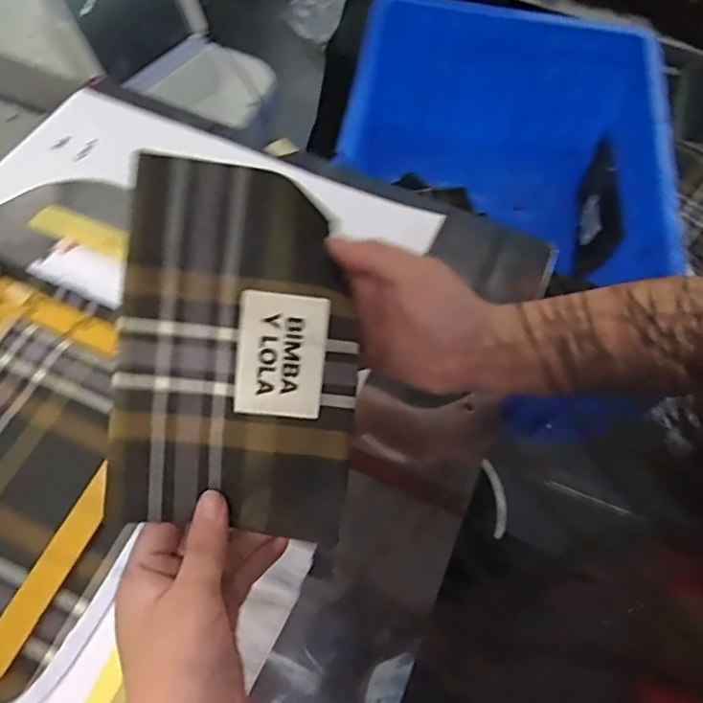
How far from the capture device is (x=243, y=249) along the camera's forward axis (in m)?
0.28

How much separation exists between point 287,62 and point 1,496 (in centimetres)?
179.9

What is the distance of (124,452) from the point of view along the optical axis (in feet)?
0.92

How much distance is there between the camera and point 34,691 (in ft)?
1.03

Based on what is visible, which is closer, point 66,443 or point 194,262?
point 194,262

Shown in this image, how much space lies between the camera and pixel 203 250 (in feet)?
0.91

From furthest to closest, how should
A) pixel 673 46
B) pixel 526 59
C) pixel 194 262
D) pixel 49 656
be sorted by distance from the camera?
pixel 673 46
pixel 526 59
pixel 49 656
pixel 194 262

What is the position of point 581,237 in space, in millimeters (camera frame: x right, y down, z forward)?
(317, -158, 785)

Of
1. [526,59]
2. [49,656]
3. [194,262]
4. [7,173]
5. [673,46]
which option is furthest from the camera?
[673,46]

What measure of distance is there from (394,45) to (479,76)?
0.443 feet

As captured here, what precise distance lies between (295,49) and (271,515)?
1.82 m

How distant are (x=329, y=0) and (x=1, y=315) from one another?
166.0cm

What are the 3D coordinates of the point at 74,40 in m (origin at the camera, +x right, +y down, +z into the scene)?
(-0.276, -0.310, 0.569)

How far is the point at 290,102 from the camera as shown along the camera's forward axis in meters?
1.89

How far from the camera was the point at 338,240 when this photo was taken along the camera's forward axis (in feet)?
0.98

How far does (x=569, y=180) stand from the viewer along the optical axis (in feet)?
2.52

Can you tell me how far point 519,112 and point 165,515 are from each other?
0.73m

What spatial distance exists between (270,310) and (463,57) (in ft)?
2.18

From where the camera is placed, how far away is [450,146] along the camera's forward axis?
88.3 centimetres

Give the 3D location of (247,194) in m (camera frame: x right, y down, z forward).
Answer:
(-0.051, -0.076, 0.278)

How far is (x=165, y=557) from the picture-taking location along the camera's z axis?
0.28m

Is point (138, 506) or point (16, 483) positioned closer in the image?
point (138, 506)
